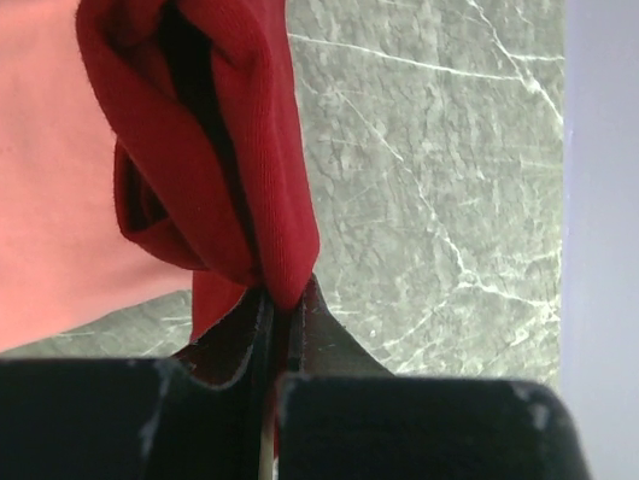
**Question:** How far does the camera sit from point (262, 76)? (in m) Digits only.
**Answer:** 0.096

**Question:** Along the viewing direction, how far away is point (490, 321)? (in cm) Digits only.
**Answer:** 55.9

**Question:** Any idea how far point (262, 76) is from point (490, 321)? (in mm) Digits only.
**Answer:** 526

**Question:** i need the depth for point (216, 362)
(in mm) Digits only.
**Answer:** 77

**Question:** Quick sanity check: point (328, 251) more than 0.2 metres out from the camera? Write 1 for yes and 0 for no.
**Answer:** 1

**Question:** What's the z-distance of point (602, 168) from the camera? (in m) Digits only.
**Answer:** 0.496

